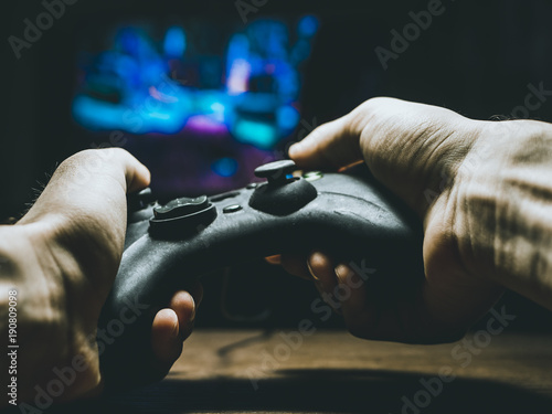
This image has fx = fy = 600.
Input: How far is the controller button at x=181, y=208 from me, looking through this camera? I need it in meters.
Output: Approx. 0.269 meters
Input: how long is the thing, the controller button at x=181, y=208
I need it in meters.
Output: Approx. 0.025 meters
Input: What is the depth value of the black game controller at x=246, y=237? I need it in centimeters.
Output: Approx. 27.0 centimeters
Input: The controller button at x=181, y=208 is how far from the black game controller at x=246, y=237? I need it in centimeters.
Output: Approx. 3.2 centimeters
